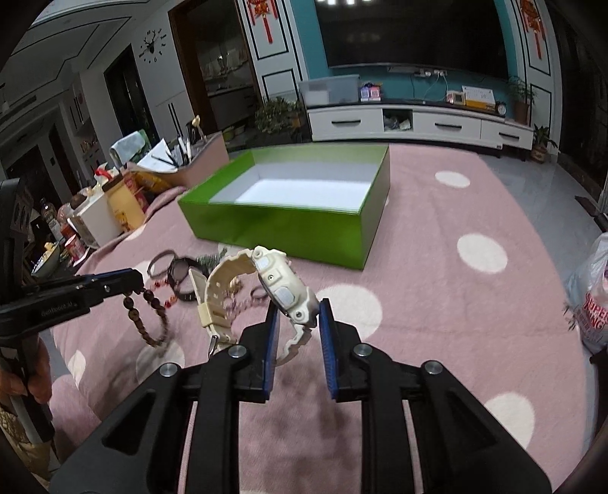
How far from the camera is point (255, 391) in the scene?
0.060 metres

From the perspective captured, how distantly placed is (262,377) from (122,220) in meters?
0.568

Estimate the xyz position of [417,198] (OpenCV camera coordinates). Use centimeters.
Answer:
(18.3, -7.5, 32.9)

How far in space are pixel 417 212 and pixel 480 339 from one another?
201mm

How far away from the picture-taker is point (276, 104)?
178.9 centimetres

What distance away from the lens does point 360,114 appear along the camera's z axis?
1581 mm

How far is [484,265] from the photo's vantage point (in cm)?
20.7

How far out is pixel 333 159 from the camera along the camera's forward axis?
1.270 ft

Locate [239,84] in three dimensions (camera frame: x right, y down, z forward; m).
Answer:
(-1.107, -2.921, 3.377)

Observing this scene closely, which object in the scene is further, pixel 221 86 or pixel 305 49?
pixel 221 86

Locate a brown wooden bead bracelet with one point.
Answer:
(152,319)

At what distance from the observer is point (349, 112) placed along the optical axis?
159.3 cm

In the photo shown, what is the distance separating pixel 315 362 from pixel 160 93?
11.038 ft

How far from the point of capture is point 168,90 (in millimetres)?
2081

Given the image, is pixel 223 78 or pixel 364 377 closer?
pixel 364 377

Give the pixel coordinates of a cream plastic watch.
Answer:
[281, 289]

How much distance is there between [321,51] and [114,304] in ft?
7.378

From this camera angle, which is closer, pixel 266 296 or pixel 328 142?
pixel 266 296

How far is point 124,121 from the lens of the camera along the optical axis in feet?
8.480
